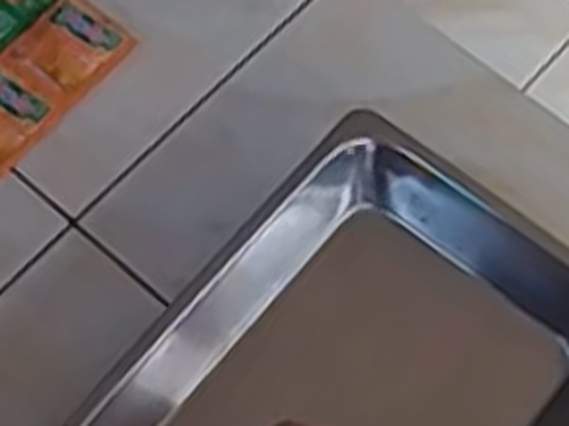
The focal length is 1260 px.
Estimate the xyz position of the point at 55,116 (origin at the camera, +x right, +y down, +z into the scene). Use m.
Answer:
(-0.167, -0.070, 0.912)

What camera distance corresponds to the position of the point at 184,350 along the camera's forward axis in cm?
80.8

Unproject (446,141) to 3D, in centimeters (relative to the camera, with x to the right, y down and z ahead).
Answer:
(11.8, -5.2, 92.4)

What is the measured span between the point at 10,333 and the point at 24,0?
0.260 metres

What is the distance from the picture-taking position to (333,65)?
93.7cm

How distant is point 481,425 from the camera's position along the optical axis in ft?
2.686

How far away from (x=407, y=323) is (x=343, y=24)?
0.242 m

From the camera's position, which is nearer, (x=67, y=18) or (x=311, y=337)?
(x=311, y=337)

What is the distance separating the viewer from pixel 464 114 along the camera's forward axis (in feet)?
3.037

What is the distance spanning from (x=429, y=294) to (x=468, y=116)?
0.488ft

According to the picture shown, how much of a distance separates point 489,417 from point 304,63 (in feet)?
0.968

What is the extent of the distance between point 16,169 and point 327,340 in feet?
0.834

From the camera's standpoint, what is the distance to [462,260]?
86.6cm

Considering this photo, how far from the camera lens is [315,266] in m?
0.859

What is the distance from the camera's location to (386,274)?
0.857m

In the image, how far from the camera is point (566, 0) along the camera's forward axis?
1751 mm

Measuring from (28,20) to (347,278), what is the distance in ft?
1.026

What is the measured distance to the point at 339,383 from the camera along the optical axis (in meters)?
0.828

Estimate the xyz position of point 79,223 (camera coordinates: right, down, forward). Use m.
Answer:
(-0.145, 0.008, 0.882)
